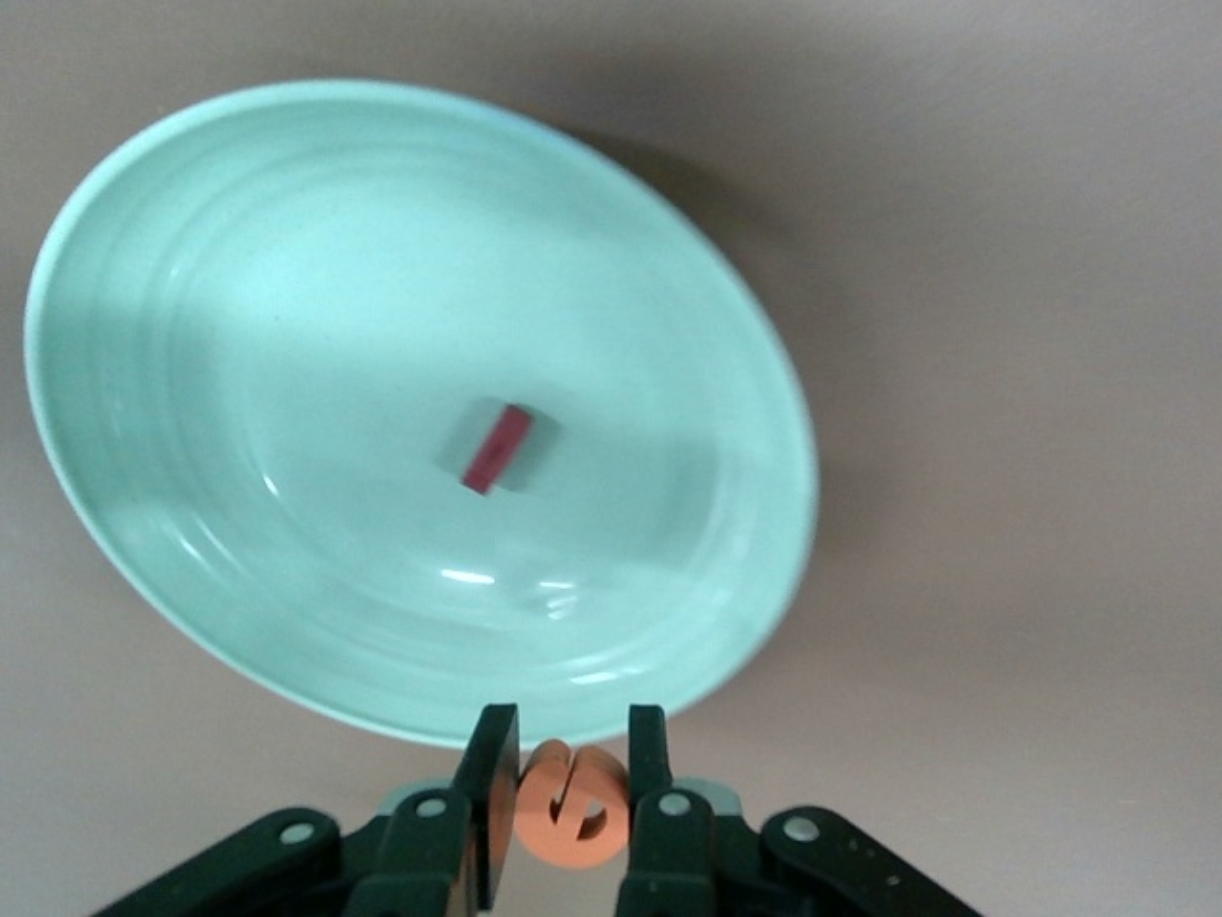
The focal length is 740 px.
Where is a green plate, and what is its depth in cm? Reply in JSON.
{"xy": [231, 266], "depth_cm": 17.8}
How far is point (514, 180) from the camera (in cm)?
15.9
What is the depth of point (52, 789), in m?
0.33
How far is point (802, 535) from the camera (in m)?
0.18
